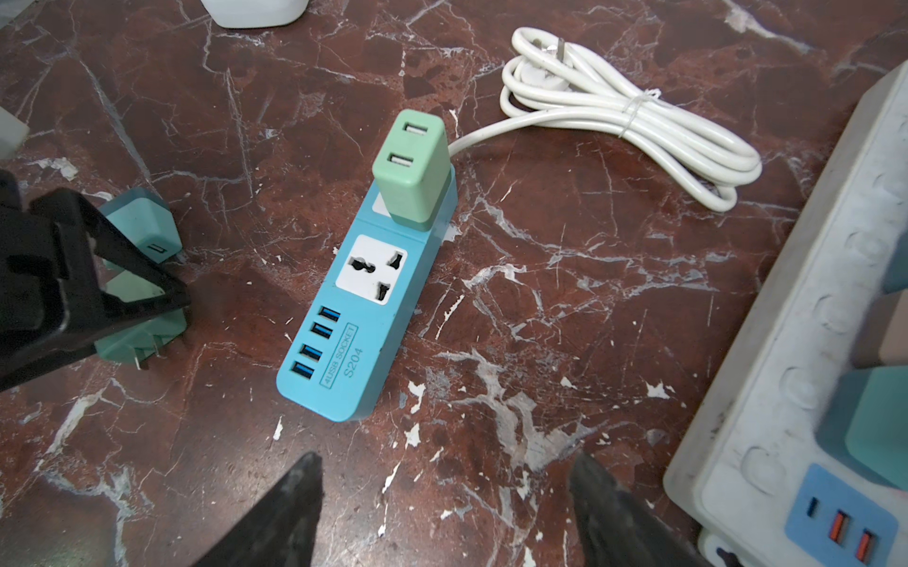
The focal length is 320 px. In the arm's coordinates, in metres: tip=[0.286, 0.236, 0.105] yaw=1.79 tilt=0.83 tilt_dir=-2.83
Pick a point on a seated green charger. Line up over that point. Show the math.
Seated green charger: pixel (413, 171)
Going straight down, the gripper lands at: (455, 441)
Error right in the picture ~ -0.013 m
Error up in the picture ~ 0.115 m
Picture right, in the arm's axes = (cos(yaw), sin(yaw)) = (cos(1.79), sin(1.79)) = (-0.217, 0.976)
Picture up, in the arm's axes = (-sin(yaw), cos(yaw)) = (-0.976, -0.217)
Move = error right * picture right + error up * picture up = -0.013 * (-0.217, 0.976) + 0.115 * (-0.976, -0.217) = (-0.109, -0.038) m
Target = tip + move = (0.286, 0.236) + (-0.109, -0.038) = (0.177, 0.198) m
Distance to move = sqrt((-0.109)**2 + (-0.038)**2) = 0.115 m
Lined up to begin with (within 0.02 m)? 0.115 >= 0.02, so no
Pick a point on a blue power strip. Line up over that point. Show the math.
Blue power strip: pixel (353, 333)
Going straight down, the gripper lands at: (455, 441)
Error right in the picture ~ -0.054 m
Error up in the picture ~ 0.053 m
Picture right, in the arm's axes = (cos(yaw), sin(yaw)) = (cos(1.79), sin(1.79)) = (-0.217, 0.976)
Picture up, in the arm's axes = (-sin(yaw), cos(yaw)) = (-0.976, -0.217)
Move = error right * picture right + error up * picture up = -0.054 * (-0.217, 0.976) + 0.053 * (-0.976, -0.217) = (-0.040, -0.064) m
Target = tip + move = (0.286, 0.236) + (-0.040, -0.064) = (0.246, 0.172) m
Distance to move = sqrt((-0.040)**2 + (-0.064)**2) = 0.075 m
Lined up to begin with (within 0.02 m)? 0.075 >= 0.02, so no
